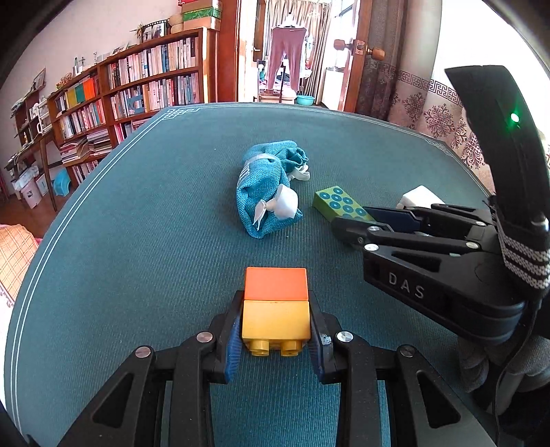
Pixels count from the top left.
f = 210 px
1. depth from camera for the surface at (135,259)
about 6 inches
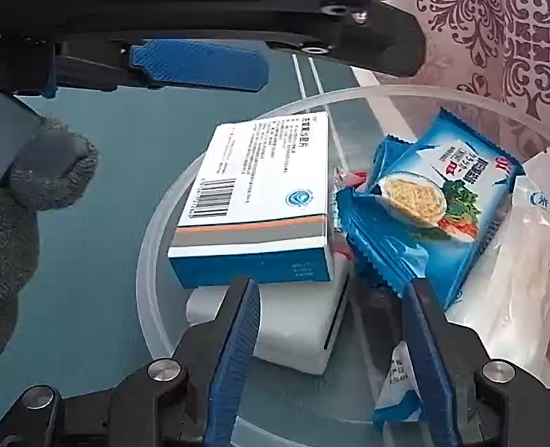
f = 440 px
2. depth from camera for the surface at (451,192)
about 6 inches
